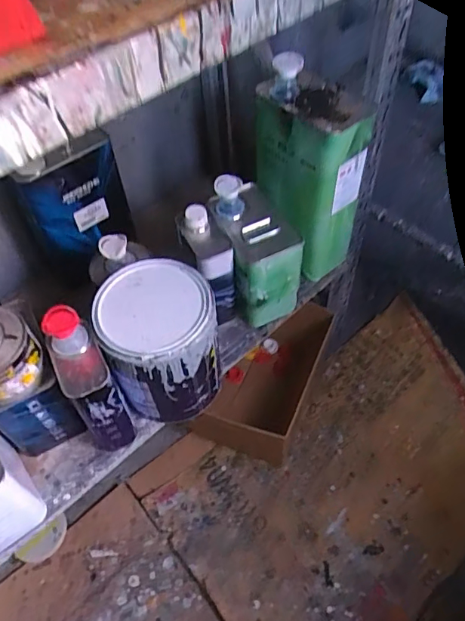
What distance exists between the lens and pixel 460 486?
1.018 metres

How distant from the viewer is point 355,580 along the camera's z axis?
924mm

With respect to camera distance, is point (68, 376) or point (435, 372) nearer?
point (68, 376)

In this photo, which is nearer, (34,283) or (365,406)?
(34,283)

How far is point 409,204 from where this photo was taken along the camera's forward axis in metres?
1.108

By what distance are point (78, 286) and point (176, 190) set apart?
0.296m

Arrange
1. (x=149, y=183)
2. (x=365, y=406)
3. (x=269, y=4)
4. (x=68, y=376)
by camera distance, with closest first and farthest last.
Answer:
(x=269, y=4) → (x=68, y=376) → (x=149, y=183) → (x=365, y=406)

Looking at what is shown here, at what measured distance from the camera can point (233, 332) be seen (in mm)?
843

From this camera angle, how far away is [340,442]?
1083 mm

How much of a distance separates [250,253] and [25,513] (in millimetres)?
470

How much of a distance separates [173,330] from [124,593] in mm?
614

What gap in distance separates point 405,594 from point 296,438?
35.4 cm

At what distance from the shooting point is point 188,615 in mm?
897

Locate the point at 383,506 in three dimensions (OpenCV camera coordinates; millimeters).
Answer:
(310, 403, 1002)

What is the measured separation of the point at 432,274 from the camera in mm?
1273

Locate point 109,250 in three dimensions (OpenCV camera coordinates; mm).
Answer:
(-179, -87, 704)

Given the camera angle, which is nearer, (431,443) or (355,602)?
(355,602)

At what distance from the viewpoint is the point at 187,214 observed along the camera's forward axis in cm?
72.6

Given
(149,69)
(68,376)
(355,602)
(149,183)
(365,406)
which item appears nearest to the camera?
(149,69)

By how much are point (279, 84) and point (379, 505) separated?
0.822 metres

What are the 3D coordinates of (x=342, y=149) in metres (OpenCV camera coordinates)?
(0.151, -0.221, 0.669)

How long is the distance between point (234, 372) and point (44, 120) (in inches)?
34.17

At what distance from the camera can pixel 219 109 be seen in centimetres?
88.9
